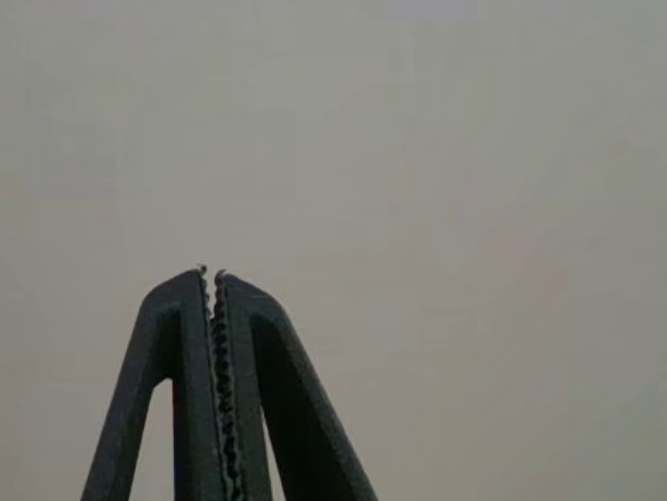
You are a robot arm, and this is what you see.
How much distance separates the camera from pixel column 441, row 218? I'd say 50.0cm.
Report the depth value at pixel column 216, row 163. It's about 47.1cm away.
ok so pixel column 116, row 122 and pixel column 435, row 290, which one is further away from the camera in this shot Pixel column 435, row 290 is farther.
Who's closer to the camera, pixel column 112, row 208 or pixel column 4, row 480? Pixel column 112, row 208, I think.
